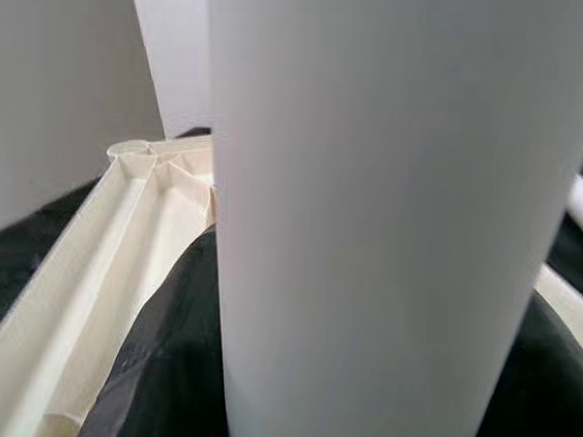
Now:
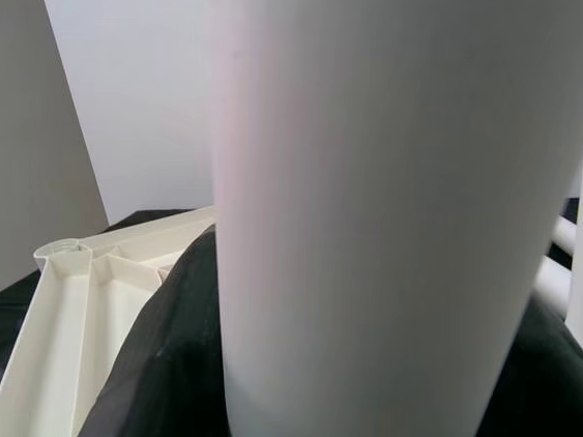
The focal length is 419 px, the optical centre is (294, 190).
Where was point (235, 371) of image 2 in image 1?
moved
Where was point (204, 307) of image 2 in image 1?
on the gripper
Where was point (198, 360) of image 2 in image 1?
on the gripper
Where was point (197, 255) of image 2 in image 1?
on the gripper
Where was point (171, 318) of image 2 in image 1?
on the gripper
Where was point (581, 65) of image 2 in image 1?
out of view
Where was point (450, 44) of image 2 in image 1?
out of view
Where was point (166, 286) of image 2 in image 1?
on the gripper
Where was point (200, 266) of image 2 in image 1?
on the gripper
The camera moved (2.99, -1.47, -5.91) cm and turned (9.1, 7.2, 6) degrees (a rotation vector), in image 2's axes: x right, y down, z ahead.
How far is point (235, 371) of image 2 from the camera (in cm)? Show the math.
In image 1: it moved, so can't triangulate
Estimated depth: about 5.8 cm
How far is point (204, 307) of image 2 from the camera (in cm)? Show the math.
In image 1: it moves with the camera, so can't triangulate
Estimated depth: about 6.1 cm
